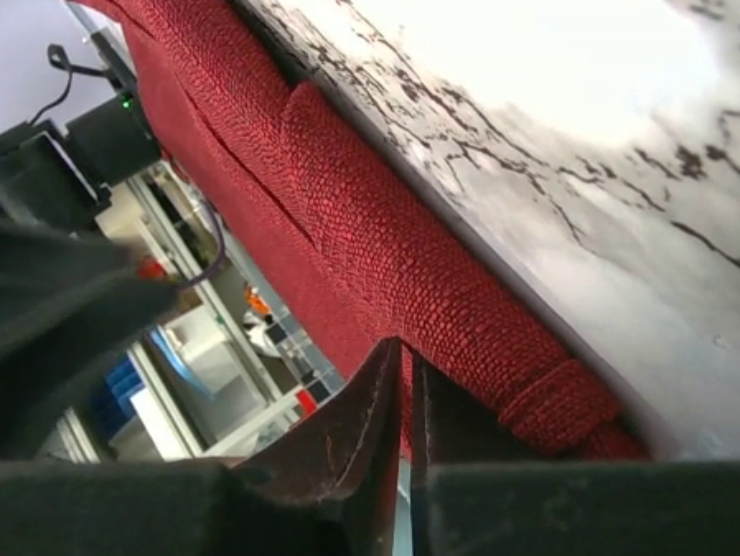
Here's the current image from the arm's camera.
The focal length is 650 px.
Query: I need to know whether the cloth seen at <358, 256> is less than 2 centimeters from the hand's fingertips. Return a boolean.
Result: False
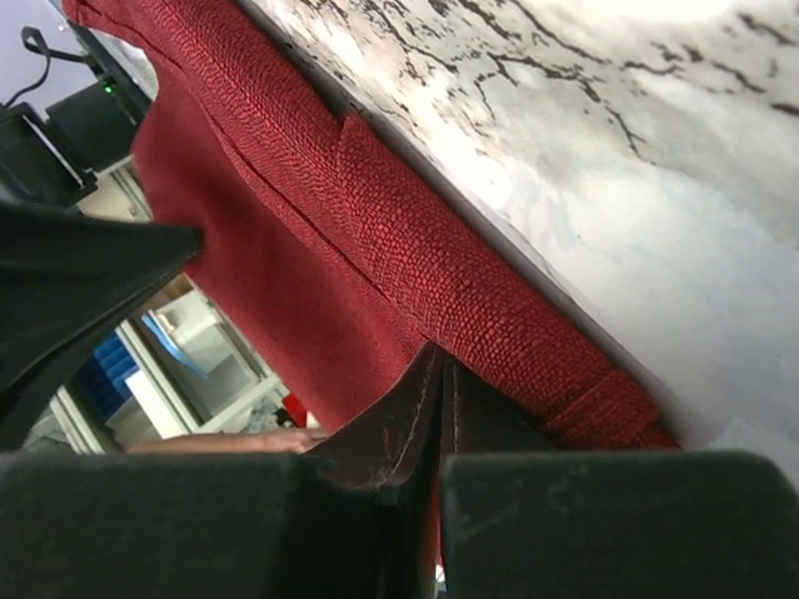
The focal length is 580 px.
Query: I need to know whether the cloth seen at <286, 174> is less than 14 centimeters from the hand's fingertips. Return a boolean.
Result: True
